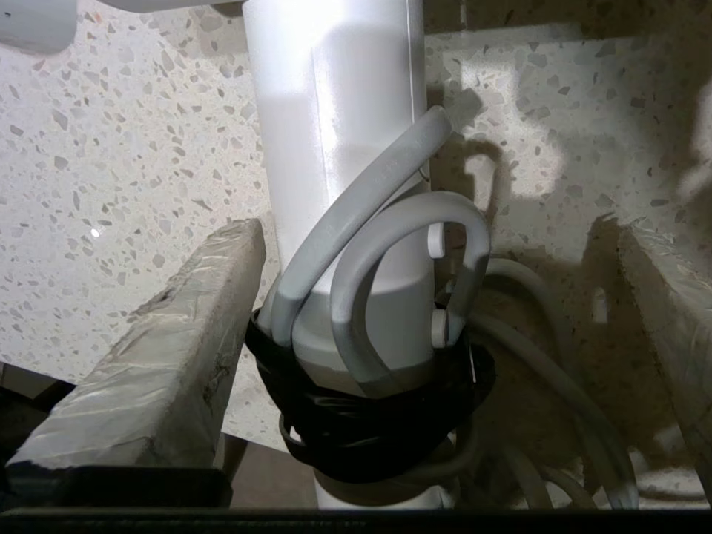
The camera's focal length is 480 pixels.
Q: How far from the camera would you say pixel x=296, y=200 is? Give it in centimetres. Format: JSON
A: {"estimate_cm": 9.4}
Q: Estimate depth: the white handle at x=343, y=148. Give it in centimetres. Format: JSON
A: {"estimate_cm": 8.8}
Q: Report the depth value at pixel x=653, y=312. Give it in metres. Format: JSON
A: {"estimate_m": 0.096}
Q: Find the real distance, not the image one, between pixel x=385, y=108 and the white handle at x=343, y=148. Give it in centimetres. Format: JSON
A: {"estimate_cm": 1.0}
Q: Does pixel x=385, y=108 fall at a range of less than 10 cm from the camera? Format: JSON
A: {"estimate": true}
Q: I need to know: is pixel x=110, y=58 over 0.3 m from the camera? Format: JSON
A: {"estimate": false}
